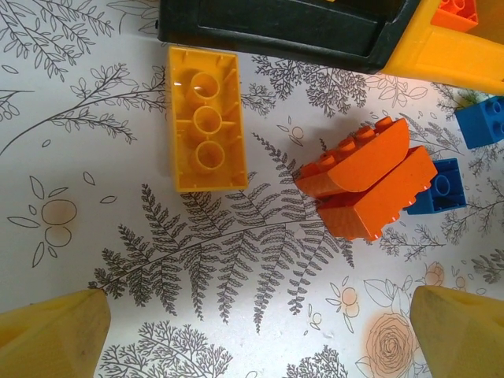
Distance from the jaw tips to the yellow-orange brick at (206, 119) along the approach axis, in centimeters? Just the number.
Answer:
7.1
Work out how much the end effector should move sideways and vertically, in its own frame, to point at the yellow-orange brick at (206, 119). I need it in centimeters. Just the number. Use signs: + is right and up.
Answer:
[-2.4, 3.9]
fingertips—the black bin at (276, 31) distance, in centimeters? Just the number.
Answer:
11.6
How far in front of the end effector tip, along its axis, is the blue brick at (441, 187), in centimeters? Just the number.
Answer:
10.6
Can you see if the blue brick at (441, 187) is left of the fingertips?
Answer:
nope
